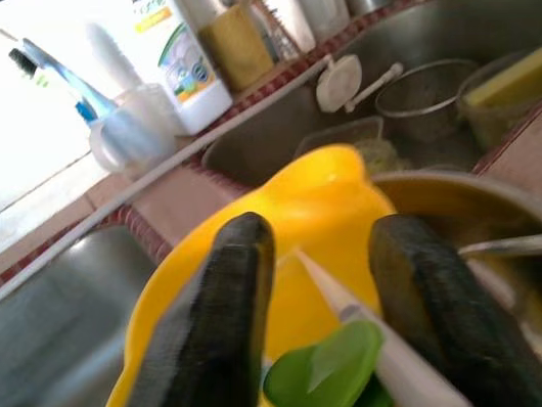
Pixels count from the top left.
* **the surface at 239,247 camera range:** 8.0 centimetres.
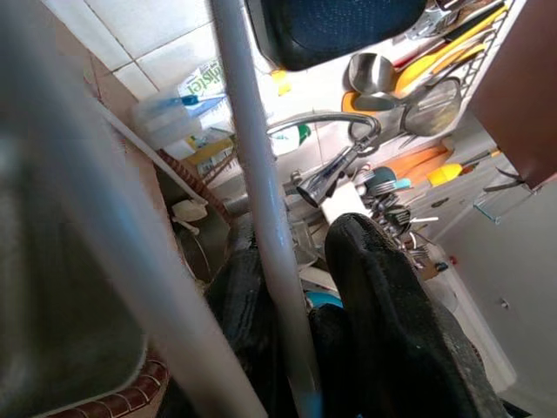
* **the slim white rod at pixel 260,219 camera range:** 6.7 centimetres.
